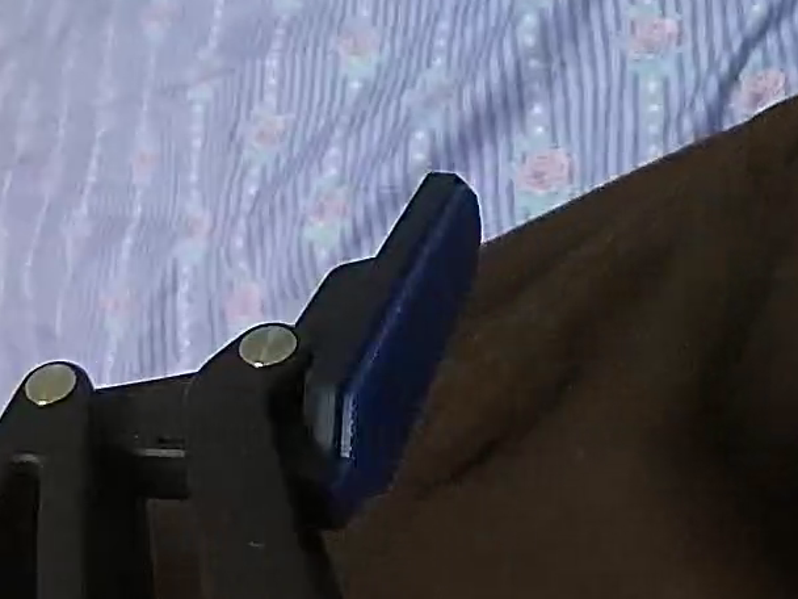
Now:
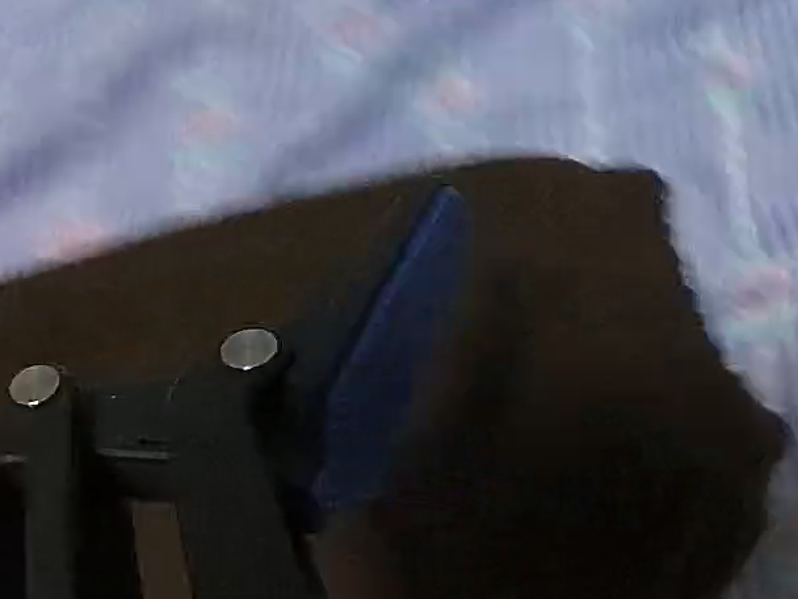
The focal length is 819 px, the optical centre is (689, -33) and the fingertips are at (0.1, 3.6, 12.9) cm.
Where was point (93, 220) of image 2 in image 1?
[564, 148]
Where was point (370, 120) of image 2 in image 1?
out of view
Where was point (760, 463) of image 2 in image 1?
out of view
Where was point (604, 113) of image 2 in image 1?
out of view
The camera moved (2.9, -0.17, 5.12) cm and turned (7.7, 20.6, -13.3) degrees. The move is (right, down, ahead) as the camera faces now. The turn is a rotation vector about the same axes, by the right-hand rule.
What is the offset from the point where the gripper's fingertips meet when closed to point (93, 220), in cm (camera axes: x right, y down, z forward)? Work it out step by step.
Match in image 1: (564, 148)
Lens distortion: too large to triangulate
Depth by eye ≈ 20.9 cm
Right of the camera ≈ -19.8 cm
Down from the camera ≈ 8.4 cm
Offset = (right, down, depth) - fingertips = (-19.8, 8.4, 20.9) - (0.1, 3.6, 12.9) = (-19.9, 4.8, 8.0) cm
Between the fingers? no
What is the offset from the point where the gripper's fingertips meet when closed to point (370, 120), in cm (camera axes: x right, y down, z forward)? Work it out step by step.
Match in image 1: out of view, so can't triangulate
Depth by eye ≈ 25.7 cm
Right of the camera ≈ -10.7 cm
Down from the camera ≈ 5.1 cm
Offset = (right, down, depth) - fingertips = (-10.7, 5.1, 25.7) - (0.1, 3.6, 12.9) = (-10.8, 1.5, 12.8) cm
Between the fingers? no
